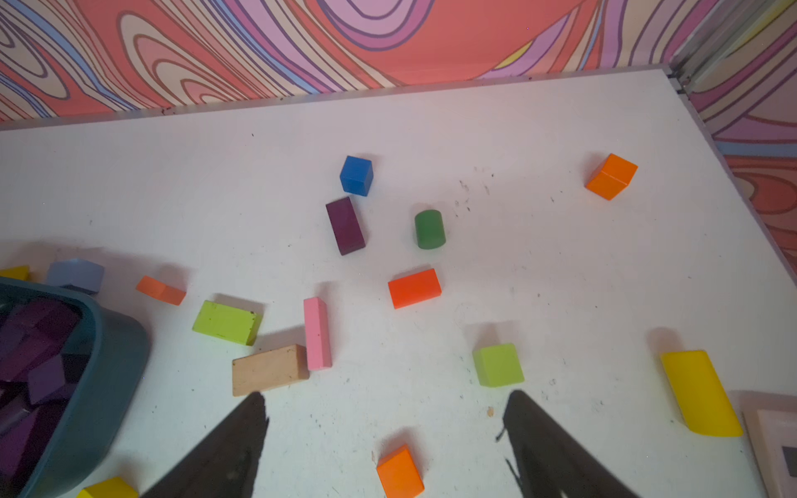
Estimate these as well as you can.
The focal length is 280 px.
The vertical direction in the image that takes the gripper away from the blue cube @ (358, 170) is down.
On the horizontal axis of the image, the gripper is positioned relative to the green cylinder @ (430, 230) on the left.
